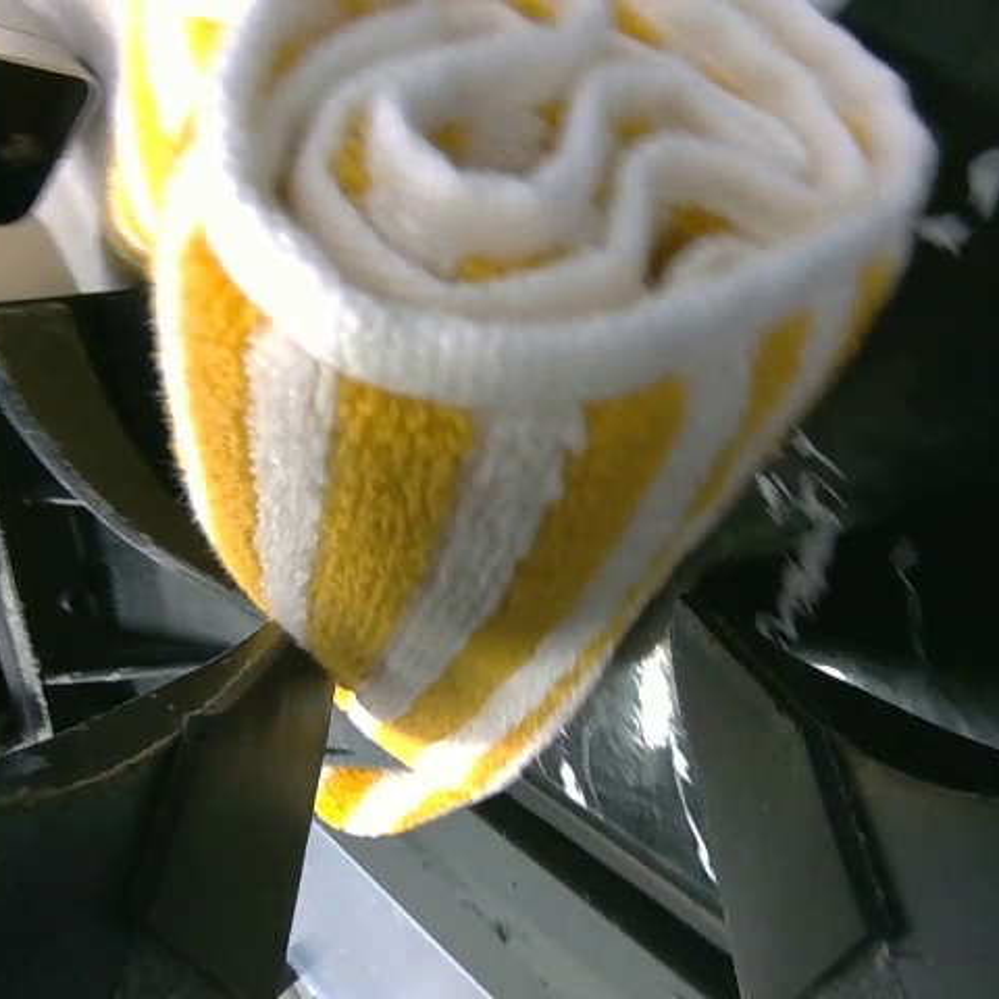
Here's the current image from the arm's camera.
Quick sanity check: is the fluffy striped towel near [508, 271] closer than 50 mm to the end effector tips? Reply YES or NO. -> NO.
